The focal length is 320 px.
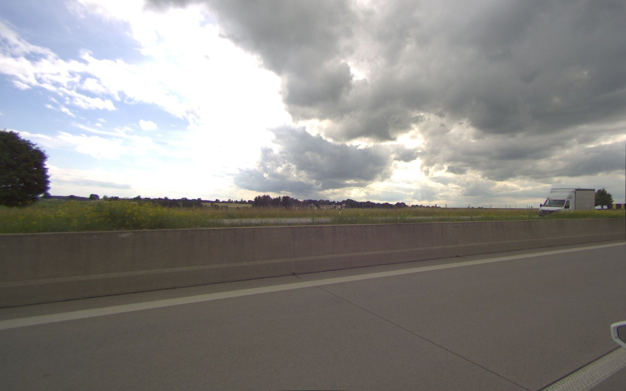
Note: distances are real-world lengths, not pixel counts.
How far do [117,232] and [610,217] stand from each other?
1924cm

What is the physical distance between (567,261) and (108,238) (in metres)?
9.94

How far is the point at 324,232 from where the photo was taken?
6.83 meters

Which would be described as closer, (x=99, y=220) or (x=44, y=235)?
(x=44, y=235)

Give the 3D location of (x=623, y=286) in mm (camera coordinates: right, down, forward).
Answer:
(5424, 1492, 5645)

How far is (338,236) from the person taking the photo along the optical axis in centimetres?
702

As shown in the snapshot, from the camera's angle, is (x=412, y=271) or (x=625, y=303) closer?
(x=625, y=303)

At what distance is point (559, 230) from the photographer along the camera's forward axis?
39.8ft

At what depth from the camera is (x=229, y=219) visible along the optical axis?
7.80 metres

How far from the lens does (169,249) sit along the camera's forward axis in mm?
5242

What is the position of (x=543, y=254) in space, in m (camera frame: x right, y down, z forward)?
(6.33, 1.53, 8.93)

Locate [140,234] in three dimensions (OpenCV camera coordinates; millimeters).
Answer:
(-2778, 565, 5088)

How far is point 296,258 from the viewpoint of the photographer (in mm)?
6383

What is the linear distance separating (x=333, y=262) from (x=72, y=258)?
4.45 meters

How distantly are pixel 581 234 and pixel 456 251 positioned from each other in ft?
25.8

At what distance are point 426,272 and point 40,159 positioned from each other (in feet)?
116

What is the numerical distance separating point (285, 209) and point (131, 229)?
87.1 ft

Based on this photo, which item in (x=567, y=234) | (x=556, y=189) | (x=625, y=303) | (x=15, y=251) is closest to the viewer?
(x=15, y=251)

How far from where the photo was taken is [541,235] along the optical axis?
11398 mm

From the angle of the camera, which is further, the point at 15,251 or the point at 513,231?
the point at 513,231

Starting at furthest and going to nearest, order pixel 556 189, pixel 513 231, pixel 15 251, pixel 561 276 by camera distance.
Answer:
1. pixel 556 189
2. pixel 513 231
3. pixel 561 276
4. pixel 15 251

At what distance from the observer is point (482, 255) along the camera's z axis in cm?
870

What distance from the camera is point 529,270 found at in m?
6.91
